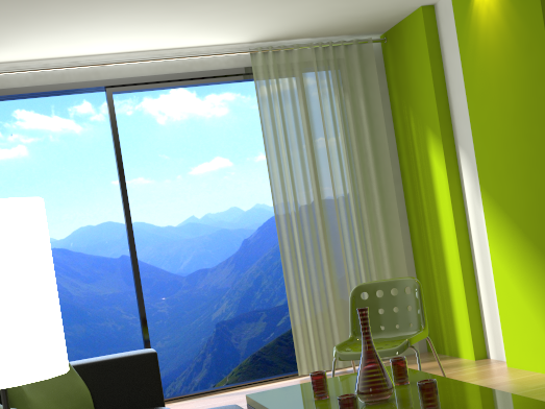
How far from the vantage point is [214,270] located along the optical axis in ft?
43.8

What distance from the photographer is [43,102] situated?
1306 centimetres

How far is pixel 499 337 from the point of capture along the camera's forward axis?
6.45 metres

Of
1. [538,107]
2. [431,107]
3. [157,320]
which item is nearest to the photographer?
[538,107]

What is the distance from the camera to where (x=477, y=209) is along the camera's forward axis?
257 inches

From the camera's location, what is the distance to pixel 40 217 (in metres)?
2.09

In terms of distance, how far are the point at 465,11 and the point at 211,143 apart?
7.63m

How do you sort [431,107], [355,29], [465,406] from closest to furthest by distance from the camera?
[465,406] → [431,107] → [355,29]

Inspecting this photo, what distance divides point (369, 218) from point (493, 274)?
1.41m

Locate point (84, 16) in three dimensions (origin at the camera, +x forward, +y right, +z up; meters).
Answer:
(5.87, -1.15, 1.16)

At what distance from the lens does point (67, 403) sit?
4.39 meters

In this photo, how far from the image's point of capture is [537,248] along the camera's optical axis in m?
5.59

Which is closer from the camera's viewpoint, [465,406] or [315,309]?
[465,406]

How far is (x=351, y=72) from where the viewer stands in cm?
745

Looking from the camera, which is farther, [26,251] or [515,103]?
[515,103]

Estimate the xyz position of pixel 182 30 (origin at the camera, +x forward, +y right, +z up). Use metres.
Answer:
(6.57, -0.62, 1.21)

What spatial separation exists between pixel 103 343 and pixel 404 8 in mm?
7797

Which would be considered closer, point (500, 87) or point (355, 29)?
point (500, 87)

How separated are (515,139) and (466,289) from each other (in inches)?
56.8

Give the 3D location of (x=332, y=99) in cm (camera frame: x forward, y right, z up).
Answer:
(740, 49, 84)

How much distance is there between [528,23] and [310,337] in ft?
9.99

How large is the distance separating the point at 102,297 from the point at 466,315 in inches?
291

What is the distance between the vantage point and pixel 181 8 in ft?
19.7
